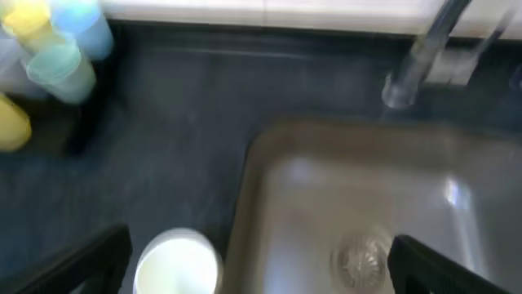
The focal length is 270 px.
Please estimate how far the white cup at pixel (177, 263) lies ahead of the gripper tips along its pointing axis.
98 millimetres.
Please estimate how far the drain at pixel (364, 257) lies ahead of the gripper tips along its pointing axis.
163 millimetres.
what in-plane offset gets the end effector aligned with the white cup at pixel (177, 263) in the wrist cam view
Left 79 millimetres and down 135 millimetres.
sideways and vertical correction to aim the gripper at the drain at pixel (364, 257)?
Right 128 millimetres and down 201 millimetres.
